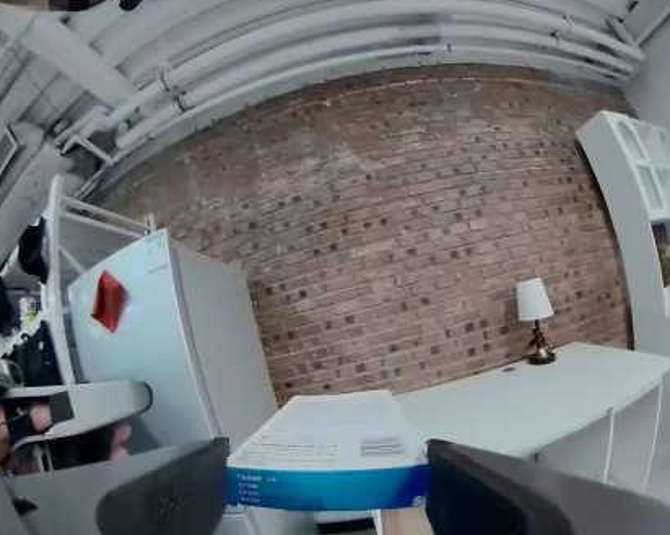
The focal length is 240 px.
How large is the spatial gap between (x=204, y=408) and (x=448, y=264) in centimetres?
112.8

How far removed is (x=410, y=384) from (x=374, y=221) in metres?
0.789

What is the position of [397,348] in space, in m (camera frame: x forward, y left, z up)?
(1.068, -0.292, -0.368)

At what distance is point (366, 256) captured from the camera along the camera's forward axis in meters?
1.154

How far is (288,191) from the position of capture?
1246mm

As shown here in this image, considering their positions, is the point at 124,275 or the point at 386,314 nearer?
the point at 124,275

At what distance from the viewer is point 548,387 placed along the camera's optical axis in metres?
0.647

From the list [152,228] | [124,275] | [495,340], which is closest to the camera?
[124,275]

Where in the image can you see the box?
[329,451]

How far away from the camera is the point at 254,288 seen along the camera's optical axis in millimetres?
1173

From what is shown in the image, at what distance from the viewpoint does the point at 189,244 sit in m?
1.249

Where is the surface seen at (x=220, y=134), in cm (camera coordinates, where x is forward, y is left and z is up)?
(136.1, 67.5, 82.6)

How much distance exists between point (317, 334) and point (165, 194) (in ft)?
4.090

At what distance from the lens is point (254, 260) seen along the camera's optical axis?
1.197 meters

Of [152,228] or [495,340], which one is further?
[152,228]

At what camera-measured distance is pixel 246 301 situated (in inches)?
41.11

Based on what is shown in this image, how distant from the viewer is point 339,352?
1087 mm

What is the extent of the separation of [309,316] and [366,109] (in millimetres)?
1167
